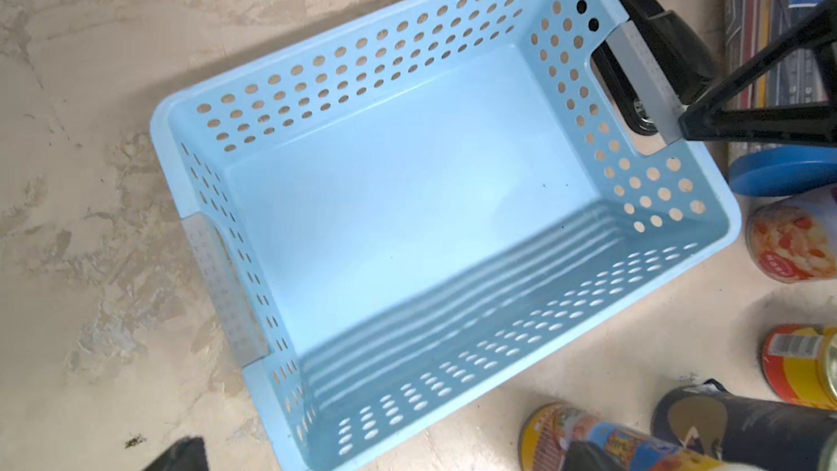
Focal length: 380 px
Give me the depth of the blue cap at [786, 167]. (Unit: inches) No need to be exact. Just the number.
11

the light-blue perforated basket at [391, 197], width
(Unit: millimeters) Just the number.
293

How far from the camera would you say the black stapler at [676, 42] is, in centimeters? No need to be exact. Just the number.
28

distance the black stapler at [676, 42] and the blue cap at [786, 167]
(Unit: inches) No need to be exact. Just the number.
5

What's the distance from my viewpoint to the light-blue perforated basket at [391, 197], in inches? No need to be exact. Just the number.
12

